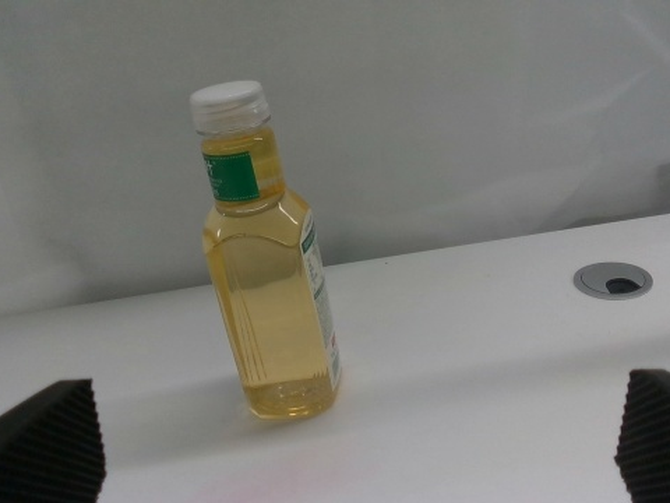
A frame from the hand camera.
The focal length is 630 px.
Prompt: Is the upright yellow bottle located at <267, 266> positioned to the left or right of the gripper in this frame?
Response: left

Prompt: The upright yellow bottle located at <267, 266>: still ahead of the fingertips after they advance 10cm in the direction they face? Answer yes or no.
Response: yes

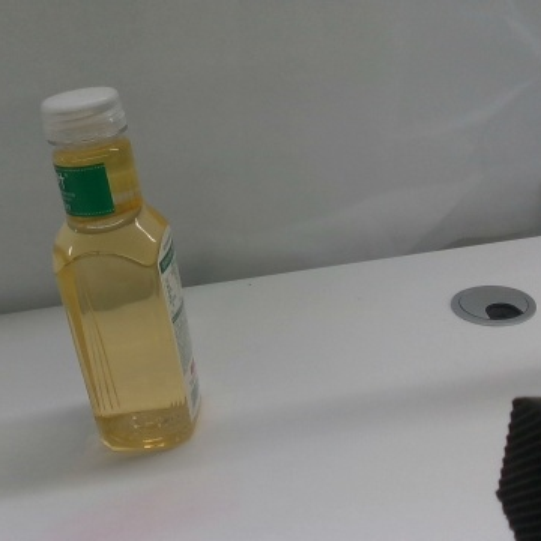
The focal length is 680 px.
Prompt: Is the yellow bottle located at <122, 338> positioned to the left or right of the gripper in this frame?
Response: left

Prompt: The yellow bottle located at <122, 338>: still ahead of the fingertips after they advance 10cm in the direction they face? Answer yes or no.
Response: yes

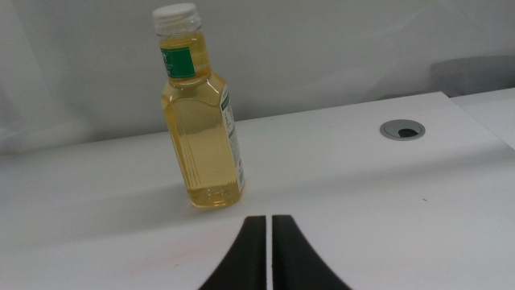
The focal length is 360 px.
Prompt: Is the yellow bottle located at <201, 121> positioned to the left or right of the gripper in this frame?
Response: left

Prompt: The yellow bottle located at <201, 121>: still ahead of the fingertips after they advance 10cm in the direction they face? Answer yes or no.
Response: yes

